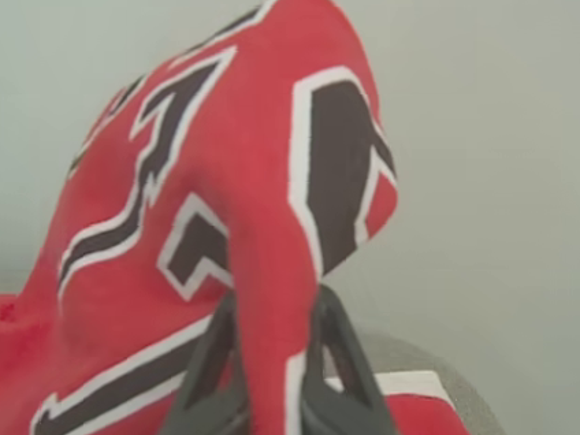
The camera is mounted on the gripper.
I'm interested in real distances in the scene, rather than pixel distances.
distance between the spot at pixel (x=577, y=304) and the spot at pixel (x=468, y=160):
17.3 cm.
Euclidean distance the spot at pixel (x=59, y=67) to the spot at pixel (x=371, y=301):
27.1 cm.
the spot at pixel (x=468, y=160) observed depth:
44.9 cm.
the spot at pixel (x=573, y=292) range from camera:
52.0 cm.
the spot at pixel (x=476, y=286) / the spot at pixel (x=573, y=292) distance:
8.1 cm.
measured depth of the spot at pixel (x=371, y=301):
51.3 cm.
farther target (the spot at pixel (x=476, y=286), the spot at pixel (x=59, y=67)):
The spot at pixel (x=476, y=286).
